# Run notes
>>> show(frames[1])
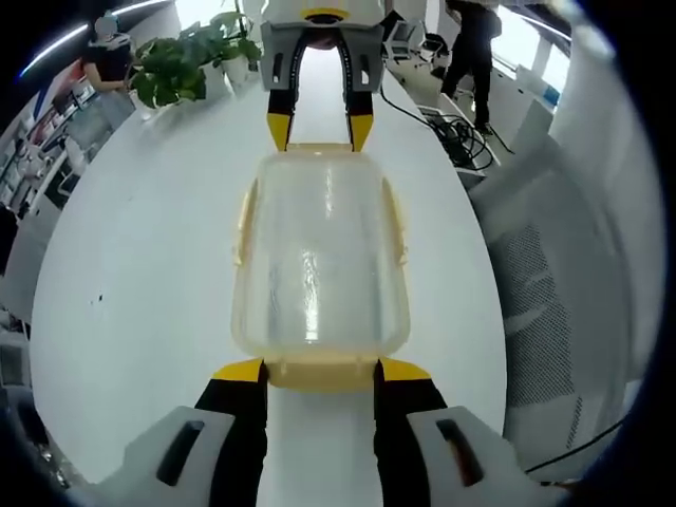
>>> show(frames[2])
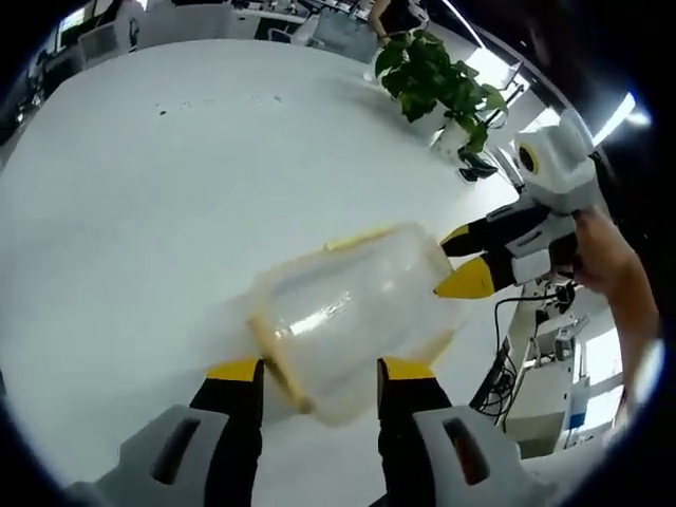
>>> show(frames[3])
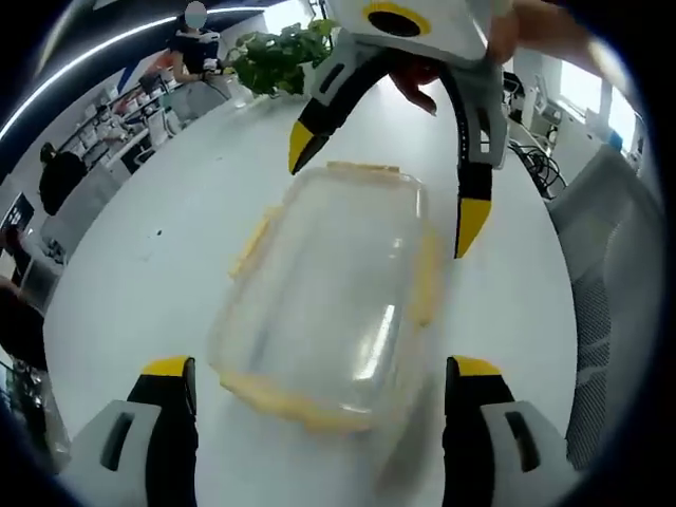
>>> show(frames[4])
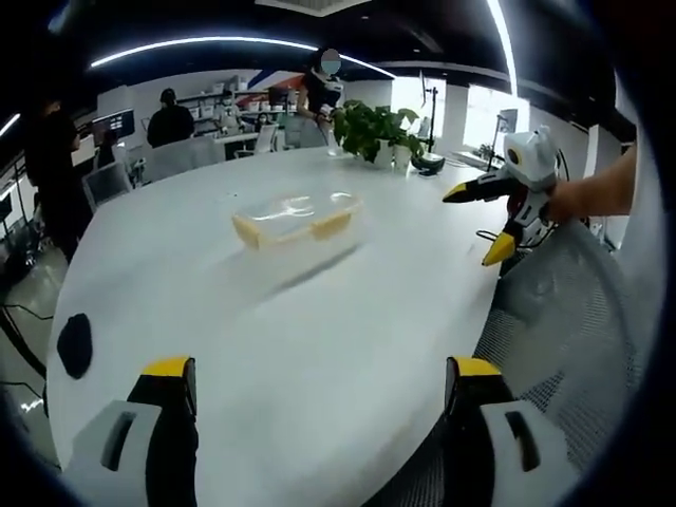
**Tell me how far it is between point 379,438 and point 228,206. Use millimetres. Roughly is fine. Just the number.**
512

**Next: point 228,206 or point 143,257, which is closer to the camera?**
point 143,257

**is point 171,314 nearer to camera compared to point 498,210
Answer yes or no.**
yes

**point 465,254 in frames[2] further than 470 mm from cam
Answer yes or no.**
no

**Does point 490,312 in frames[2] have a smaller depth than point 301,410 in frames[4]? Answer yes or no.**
no

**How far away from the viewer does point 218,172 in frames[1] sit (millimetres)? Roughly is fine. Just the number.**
312

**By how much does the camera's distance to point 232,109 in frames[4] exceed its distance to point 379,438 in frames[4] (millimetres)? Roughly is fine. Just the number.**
3598

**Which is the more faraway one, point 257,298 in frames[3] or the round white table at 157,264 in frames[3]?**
round white table at 157,264 in frames[3]

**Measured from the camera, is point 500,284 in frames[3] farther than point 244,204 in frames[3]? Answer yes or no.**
no

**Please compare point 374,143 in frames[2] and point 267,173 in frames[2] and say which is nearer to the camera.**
point 267,173 in frames[2]

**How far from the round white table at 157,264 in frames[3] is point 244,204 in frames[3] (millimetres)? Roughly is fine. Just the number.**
158

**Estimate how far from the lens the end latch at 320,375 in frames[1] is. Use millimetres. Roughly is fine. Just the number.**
110

